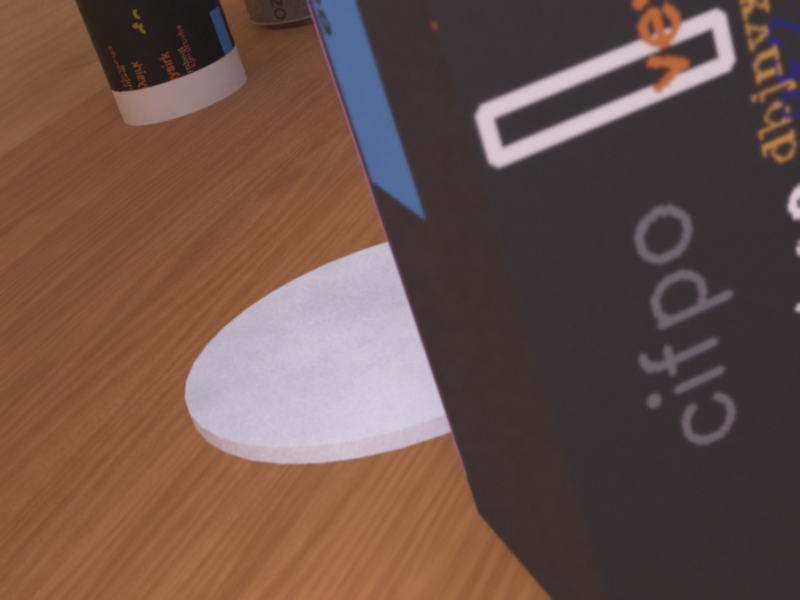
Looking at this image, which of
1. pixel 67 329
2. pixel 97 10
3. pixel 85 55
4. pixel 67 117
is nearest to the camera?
pixel 67 329

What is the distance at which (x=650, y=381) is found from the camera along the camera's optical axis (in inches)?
6.97

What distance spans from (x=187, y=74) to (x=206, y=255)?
17.3 centimetres

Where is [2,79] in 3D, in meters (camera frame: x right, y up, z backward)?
(-0.209, 0.116, -0.737)

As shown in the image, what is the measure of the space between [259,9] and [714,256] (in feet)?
1.67

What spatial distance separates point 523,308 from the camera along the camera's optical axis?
168 millimetres

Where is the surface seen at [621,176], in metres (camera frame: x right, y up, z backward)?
(0.026, 0.015, -0.167)

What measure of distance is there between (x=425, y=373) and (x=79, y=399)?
99mm

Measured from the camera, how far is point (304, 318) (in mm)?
336

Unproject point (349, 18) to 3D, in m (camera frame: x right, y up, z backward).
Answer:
(-0.007, 0.038, -0.188)

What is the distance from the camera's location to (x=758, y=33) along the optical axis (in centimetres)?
16.7

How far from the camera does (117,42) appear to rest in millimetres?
557

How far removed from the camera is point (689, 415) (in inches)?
7.11

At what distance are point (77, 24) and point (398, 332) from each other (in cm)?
53.7

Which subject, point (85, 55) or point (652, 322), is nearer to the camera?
point (652, 322)

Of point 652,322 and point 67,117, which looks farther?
point 67,117

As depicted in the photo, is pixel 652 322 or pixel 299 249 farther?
pixel 299 249

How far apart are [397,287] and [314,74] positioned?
24.6 centimetres

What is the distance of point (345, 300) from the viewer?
0.34 metres

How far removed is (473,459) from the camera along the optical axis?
230 millimetres

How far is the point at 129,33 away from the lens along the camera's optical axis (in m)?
0.55

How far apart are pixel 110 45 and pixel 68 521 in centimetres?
31.2

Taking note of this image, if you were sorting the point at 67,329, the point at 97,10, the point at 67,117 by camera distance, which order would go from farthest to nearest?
the point at 67,117
the point at 97,10
the point at 67,329
